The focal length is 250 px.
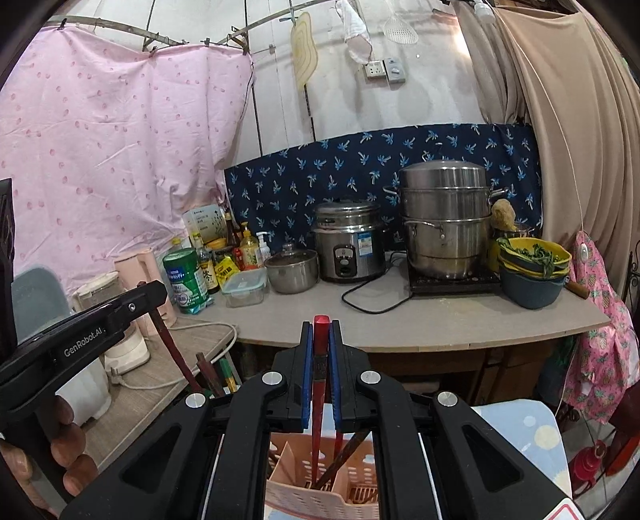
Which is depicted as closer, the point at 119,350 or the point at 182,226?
the point at 119,350

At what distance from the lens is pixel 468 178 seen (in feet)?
1.725

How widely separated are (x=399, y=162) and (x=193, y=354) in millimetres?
949

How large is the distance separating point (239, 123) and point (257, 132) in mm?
129

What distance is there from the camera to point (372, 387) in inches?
2.81

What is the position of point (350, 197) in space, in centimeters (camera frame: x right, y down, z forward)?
(11.9, -29.5, 99.8)

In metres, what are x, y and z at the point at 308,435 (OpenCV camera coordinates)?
(-0.013, 0.171, 0.213)

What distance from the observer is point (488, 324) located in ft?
1.584

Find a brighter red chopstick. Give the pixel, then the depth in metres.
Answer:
(320,360), 0.117 metres

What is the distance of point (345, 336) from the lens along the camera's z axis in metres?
0.562

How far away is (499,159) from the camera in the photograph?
28.68 inches

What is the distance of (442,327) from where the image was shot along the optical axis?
52.0cm

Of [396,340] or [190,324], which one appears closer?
[396,340]

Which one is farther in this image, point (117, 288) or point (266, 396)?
point (117, 288)

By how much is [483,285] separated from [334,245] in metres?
0.478

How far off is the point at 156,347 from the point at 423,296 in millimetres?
758

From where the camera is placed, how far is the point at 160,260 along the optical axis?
789 millimetres

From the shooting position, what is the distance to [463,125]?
74.6 cm
